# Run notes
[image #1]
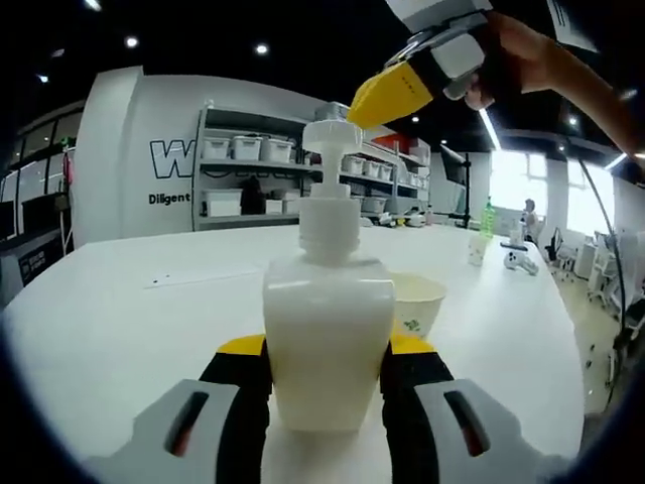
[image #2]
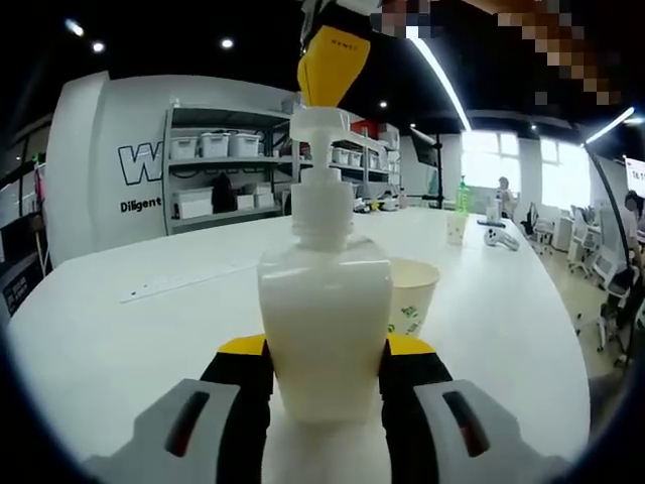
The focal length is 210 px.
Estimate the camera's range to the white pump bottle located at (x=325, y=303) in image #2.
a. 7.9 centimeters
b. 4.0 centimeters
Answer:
a. 7.9 centimeters
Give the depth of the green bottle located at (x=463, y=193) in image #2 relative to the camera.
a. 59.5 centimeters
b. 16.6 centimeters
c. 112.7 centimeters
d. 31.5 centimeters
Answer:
c. 112.7 centimeters
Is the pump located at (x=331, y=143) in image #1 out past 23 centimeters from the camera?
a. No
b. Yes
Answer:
a. No
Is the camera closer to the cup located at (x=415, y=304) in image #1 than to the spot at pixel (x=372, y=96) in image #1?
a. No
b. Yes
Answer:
a. No
